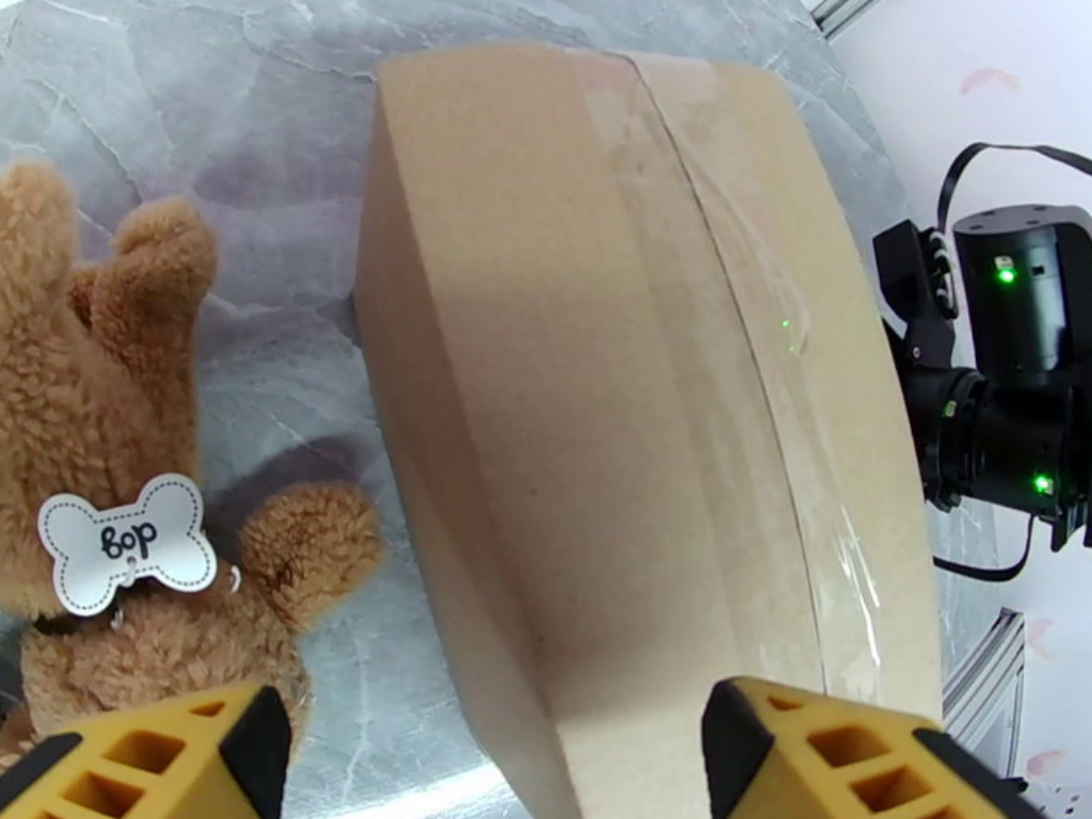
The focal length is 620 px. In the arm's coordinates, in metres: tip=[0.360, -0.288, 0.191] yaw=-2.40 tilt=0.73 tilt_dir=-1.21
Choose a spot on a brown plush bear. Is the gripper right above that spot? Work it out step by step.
Brown plush bear: pixel (93, 438)
Spot straight below the gripper: (374, 596)
Error right in the image: about -0.096 m
Error up in the image: about 0.051 m
Image right, in the arm's axes = (cos(yaw), sin(yaw)) = (cos(-2.40), sin(-2.40)) = (-0.737, -0.675)
Image up, in the arm's axes = (-sin(yaw), cos(yaw)) = (0.675, -0.737)
Move = error right * image right + error up * image up = -0.096 * (-0.737, -0.675) + 0.051 * (0.675, -0.737) = (0.105, 0.027) m
Target = tip + move = (0.360, -0.288) + (0.105, 0.027) = (0.465, -0.261) m
Distance to move = sqrt(0.105^2 + 0.027^2) = 0.108 m
Lined up (within 0.02 m)? 0.108 >= 0.02, so no
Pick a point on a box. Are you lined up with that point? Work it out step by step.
Box: pixel (631, 394)
Spot straight below the gripper: (374, 596)
Error right in the image: about 0.031 m
Error up in the image: about 0.059 m
Image right, in the arm's axes = (cos(yaw), sin(yaw)) = (cos(-2.40), sin(-2.40)) = (-0.737, -0.675)
Image up, in the arm's axes = (-sin(yaw), cos(yaw)) = (0.675, -0.737)
Move = error right * image right + error up * image up = 0.031 * (-0.737, -0.675) + 0.059 * (0.675, -0.737) = (0.017, -0.064) m
Target = tip + move = (0.360, -0.288) + (0.017, -0.064) = (0.377, -0.352) m
Distance to move = sqrt(0.017^2 + (-0.064)^2) = 0.066 m
Lined up (within 0.02 m)? 0.066 >= 0.02, so no
